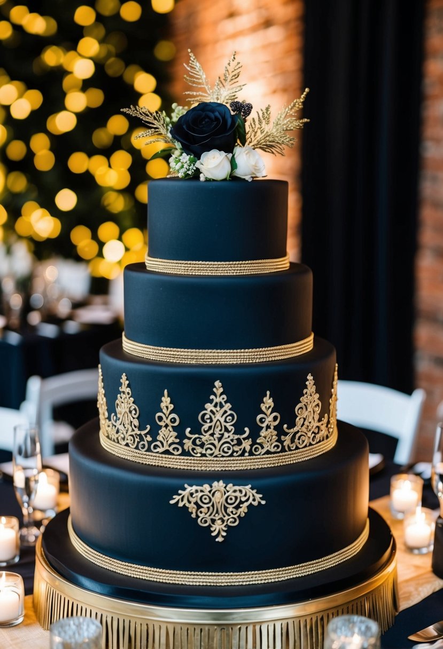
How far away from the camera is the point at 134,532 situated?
175 cm

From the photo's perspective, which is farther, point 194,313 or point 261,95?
point 261,95

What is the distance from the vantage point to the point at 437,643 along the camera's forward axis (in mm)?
1639

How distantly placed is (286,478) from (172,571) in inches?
12.5

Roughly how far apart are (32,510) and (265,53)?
3.95m

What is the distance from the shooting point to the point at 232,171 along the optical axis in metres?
1.80

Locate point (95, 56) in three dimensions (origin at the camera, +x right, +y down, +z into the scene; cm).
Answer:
(-105, -223, 662)

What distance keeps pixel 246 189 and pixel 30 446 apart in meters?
0.96

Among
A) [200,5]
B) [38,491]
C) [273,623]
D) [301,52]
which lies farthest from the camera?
[200,5]

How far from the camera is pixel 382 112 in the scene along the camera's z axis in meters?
4.23

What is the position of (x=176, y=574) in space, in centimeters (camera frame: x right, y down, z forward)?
(-10, 54, 172)

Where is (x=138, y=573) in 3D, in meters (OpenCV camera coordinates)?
(-0.18, 0.54, 1.74)

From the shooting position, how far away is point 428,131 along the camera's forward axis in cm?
427

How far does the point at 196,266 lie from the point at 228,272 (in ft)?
0.25

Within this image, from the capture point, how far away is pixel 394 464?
2793 millimetres

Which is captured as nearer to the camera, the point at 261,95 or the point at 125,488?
the point at 125,488

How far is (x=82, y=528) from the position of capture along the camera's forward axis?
1.88m

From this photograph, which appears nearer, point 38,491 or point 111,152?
point 38,491

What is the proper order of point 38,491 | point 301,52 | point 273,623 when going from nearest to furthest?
point 273,623
point 38,491
point 301,52

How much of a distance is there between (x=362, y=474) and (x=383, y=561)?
203 millimetres

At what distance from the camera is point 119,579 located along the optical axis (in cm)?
173

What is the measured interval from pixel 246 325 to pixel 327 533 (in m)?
0.50

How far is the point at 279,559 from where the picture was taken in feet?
5.71
